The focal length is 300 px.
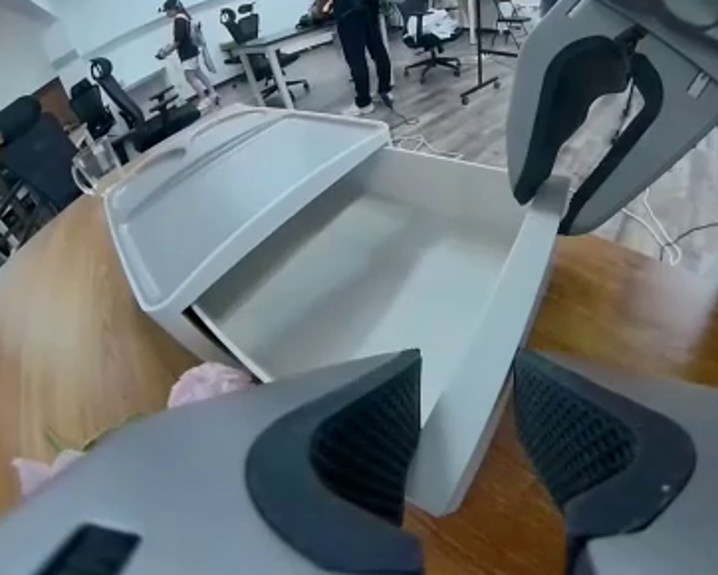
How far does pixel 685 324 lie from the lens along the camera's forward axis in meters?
0.123

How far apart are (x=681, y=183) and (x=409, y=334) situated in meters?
1.978

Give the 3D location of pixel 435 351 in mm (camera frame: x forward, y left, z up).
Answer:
(155, -38, -34)

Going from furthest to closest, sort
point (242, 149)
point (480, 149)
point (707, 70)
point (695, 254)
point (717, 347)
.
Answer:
point (480, 149) → point (695, 254) → point (242, 149) → point (717, 347) → point (707, 70)

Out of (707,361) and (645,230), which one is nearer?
(707,361)

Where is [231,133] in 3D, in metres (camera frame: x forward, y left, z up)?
(0.286, 0.138, 0.146)

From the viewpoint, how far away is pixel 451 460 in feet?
0.299

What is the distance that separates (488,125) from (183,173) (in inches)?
86.62

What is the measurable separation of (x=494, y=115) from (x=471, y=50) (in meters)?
2.093

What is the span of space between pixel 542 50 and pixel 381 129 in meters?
0.135

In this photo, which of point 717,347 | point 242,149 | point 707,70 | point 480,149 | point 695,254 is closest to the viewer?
point 707,70

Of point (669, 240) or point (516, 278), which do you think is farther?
point (669, 240)

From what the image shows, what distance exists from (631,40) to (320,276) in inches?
9.16

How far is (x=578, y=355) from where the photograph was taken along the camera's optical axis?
5.85 inches

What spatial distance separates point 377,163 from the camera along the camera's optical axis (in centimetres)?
23.1

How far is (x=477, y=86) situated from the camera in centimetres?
215.9

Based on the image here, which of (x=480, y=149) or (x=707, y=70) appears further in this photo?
(x=480, y=149)

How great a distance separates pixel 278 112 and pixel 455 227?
23.0 centimetres

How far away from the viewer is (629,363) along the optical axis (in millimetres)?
132

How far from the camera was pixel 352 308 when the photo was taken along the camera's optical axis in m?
0.203

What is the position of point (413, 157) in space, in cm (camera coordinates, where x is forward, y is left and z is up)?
(20.5, -3.7, 9.5)

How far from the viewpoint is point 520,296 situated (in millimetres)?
106

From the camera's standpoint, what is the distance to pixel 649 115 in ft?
0.229
